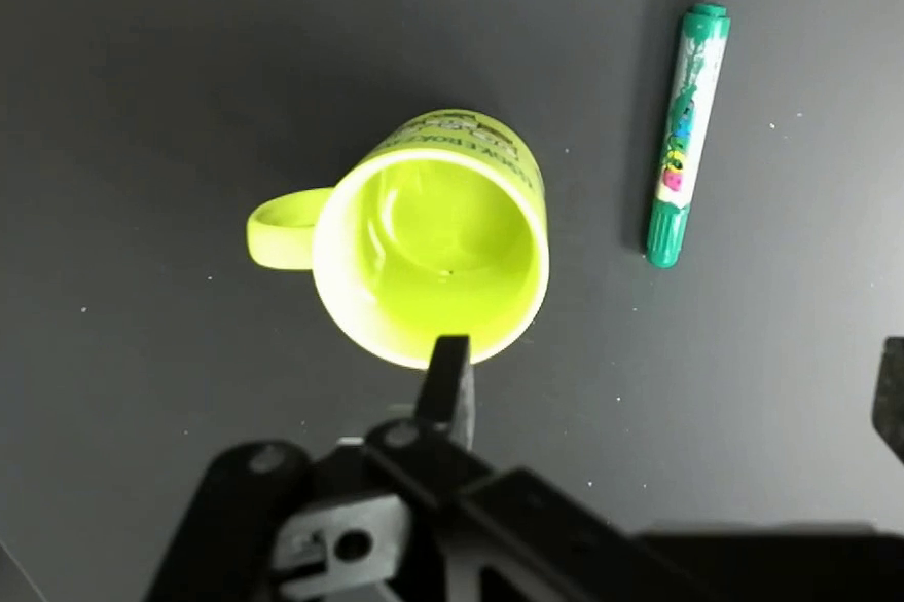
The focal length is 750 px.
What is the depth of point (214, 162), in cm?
35.9
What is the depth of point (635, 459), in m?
0.417
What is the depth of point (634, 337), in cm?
39.0
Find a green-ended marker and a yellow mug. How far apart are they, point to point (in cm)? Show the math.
Green-ended marker: pixel (704, 26), depth ≈ 31.5 cm
Yellow mug: pixel (417, 238), depth ≈ 36.5 cm
Difference across the image ≈ 15.4 cm
Depth difference = 36.5 − 31.5 = 5.0 cm
Total distance = √(difference across the image² + depth difference²) = √(15.4² + 5.0²) = 16.2 cm
